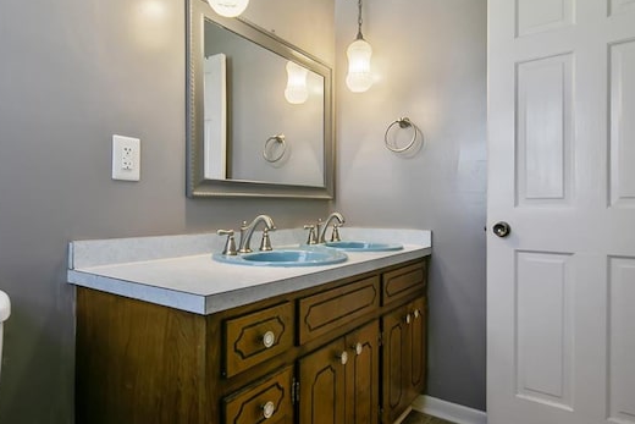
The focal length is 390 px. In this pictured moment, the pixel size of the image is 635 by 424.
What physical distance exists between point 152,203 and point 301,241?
80 cm

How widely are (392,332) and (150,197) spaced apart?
1.02 m

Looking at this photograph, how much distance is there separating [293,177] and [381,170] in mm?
459

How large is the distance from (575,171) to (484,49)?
655mm

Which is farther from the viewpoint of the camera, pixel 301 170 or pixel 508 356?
pixel 301 170

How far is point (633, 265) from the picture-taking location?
139 cm

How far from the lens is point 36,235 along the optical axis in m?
0.96

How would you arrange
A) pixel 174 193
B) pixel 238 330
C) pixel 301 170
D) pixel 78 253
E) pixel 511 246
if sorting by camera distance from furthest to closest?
pixel 301 170, pixel 511 246, pixel 174 193, pixel 78 253, pixel 238 330

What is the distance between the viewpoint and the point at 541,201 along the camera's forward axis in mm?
1523

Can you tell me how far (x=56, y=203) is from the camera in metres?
1.00

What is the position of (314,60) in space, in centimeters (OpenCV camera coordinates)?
(-2, -75, 195)

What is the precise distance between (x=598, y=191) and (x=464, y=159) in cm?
50

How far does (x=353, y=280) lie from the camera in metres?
1.27

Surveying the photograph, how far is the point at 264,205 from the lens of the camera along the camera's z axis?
169 centimetres

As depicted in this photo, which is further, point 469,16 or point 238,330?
point 469,16

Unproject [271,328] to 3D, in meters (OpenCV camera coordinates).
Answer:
(-0.11, 0.28, 0.93)

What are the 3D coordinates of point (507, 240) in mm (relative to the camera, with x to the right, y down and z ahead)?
(745, 112, 1586)

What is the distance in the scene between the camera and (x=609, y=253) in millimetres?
1413

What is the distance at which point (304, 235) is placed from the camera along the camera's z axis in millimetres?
1884

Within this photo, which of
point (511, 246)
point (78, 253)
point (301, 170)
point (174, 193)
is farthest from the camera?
point (301, 170)

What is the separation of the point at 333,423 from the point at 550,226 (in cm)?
106

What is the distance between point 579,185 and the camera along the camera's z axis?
1451 millimetres

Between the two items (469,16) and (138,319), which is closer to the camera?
(138,319)
